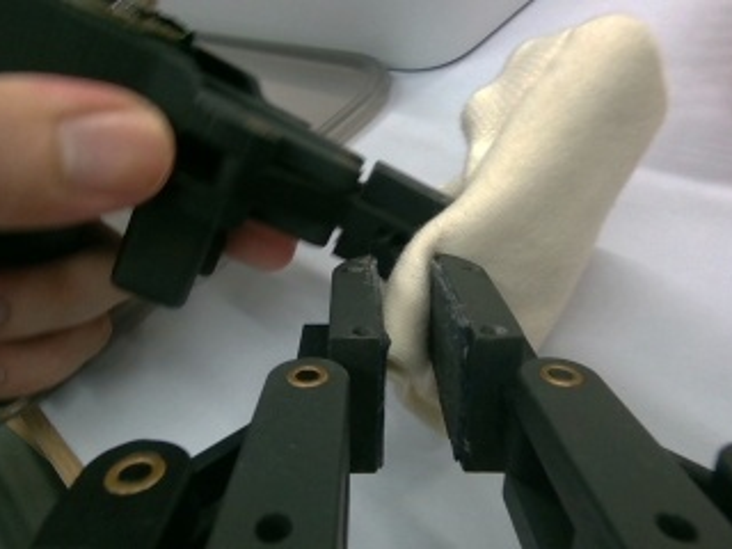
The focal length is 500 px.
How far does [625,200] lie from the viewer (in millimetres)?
156

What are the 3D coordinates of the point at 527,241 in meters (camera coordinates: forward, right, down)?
(0.094, 0.030, -0.006)

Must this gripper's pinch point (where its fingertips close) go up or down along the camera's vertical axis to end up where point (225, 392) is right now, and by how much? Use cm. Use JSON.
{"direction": "down", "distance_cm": 2.8}

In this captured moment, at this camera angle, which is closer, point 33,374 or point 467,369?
point 467,369

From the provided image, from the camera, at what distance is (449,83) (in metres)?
0.232

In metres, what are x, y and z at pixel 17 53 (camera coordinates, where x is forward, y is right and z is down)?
(0.082, -0.058, -0.037)

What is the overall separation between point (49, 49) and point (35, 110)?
0.76 inches

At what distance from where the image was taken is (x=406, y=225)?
0.112 metres

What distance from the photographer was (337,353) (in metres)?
0.071

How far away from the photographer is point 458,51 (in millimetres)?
239

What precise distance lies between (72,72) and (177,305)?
5.1 cm

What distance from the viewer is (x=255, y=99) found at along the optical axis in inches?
5.21

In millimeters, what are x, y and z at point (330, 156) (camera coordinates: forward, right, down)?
(102, -7, -24)

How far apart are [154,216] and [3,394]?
63 millimetres

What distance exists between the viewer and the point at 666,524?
43mm

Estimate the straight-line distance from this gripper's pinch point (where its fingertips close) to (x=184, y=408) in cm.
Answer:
7.6

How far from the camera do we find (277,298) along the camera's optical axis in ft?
0.543

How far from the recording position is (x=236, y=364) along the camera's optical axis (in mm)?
150

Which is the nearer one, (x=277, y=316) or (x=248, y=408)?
(x=248, y=408)

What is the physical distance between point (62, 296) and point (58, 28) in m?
0.060

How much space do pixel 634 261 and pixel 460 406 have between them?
9.4 cm

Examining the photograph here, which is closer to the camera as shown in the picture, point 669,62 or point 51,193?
point 51,193

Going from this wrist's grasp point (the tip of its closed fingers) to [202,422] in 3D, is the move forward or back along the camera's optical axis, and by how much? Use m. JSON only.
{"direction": "forward", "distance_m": 0.027}

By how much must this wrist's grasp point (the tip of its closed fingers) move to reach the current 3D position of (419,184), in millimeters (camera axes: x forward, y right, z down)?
(3, 4, -27)

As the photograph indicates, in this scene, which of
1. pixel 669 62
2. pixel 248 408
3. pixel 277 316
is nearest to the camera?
pixel 248 408

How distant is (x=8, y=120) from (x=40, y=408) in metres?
0.121

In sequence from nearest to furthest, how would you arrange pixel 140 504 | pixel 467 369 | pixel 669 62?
pixel 140 504 < pixel 467 369 < pixel 669 62
